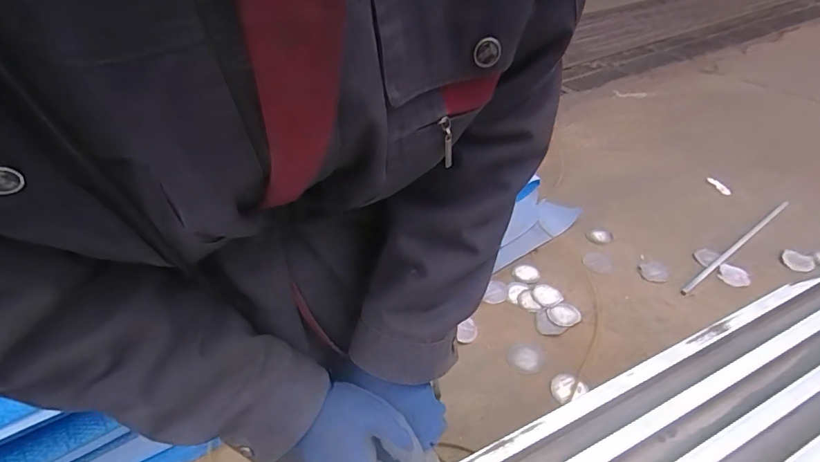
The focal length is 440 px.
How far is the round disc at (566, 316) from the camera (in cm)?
155.5
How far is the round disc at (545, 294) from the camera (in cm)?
162.5
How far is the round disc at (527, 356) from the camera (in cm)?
142.8
